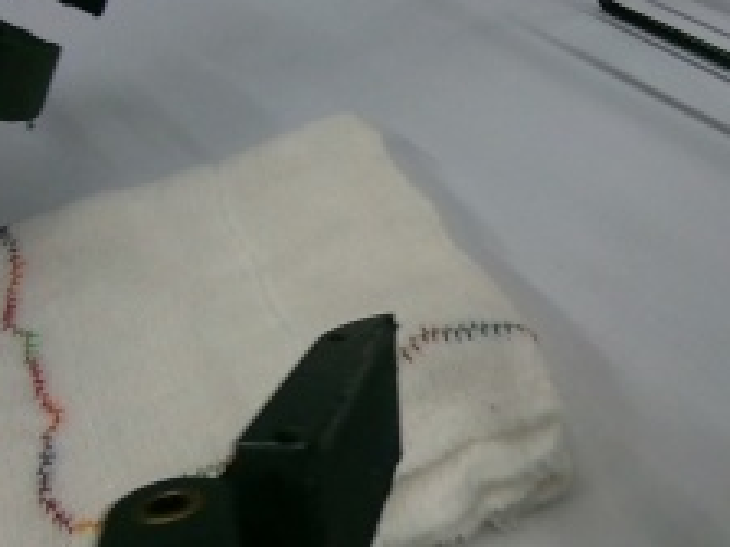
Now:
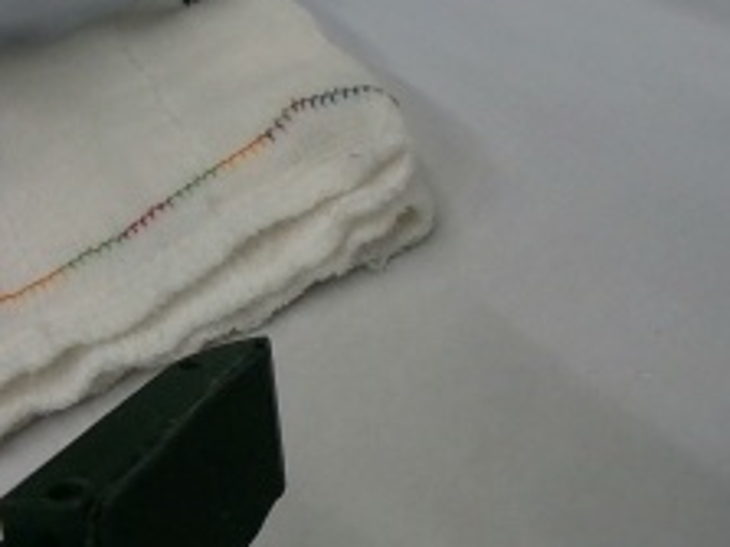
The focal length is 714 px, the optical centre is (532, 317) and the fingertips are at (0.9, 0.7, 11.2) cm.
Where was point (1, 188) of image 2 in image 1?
[84, 377]
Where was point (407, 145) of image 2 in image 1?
[556, 412]
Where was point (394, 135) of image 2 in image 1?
[545, 401]
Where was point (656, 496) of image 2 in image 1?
out of view
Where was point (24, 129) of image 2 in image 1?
[112, 303]
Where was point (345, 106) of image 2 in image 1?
[483, 344]
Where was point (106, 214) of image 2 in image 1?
[205, 434]
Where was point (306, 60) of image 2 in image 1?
[433, 273]
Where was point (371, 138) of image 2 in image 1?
[514, 392]
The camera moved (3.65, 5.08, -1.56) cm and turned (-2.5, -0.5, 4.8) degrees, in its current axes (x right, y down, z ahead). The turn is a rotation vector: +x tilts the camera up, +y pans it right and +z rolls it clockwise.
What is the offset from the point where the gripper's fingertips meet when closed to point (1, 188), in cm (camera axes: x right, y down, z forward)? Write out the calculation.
Same point in image 1: (84, 377)
Lens distortion: small
With the camera's turn undone = (84, 377) rotated by (2.5, 0.5, -4.8) degrees = (100, 382)
Shift in y = 382 − 188 = 194 px
Pixels from centre = 382 − 317 = 65 px
Depth = (focal length × move down − pixels from centre × move ahead) ÷ shift = (714 × 5.08 − 65 × (-1.56)) ÷ 194 = (3627.12 − (-101.4)) ÷ 194 = 3728.52 ÷ 194 = 19.2 cm
Right of the camera = (x − centre x) × depth ÷ focal length = (1 − 532) × 19.2 ÷ 714 = -14.3 cm
Down from the camera = (y − centre y) × depth ÷ focal length = (188 − 317) × 19.2 ÷ 714 = -3.5 cm
From the fingertips = (right, down, depth) − fingertips = (-14.3, -3.5, 19.2) − (0.9, 0.7, 11.2) = (-15.2, -4.2, 8.0) cm
Between the fingers? no
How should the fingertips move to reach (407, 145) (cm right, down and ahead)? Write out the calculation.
Same point in image 1: (556, 412)
Lens distortion: small
With the camera's turn undone = (556, 412) rotated by (2.5, 0.5, -4.8) degrees = (569, 378)
Shift in y = 378 − 145 = 233 px
Pixels from centre = 378 − 317 = 61 px
Depth = (focal length × move down − pixels from centre × move ahead) ÷ shift = (714 × 5.08 − 61 × (-1.56)) ÷ 233 = (3627.12 − (-95.16)) ÷ 233 = 3722.28 ÷ 233 = 16.0 cm
Right of the camera = (x − centre x) × depth ÷ focal length = (407 − 532) × 16.0 ÷ 714 = -2.8 cm
Down from the camera = (y − centre y) × depth ÷ focal length = (145 − 317) × 16.0 ÷ 714 = -3.9 cm
From the fingertips = (right, down, depth) − fingertips = (-2.8, -3.9, 16.0) − (0.9, 0.7, 11.2) = (-3.7, -4.6, 4.8) cm
Between the fingers? no
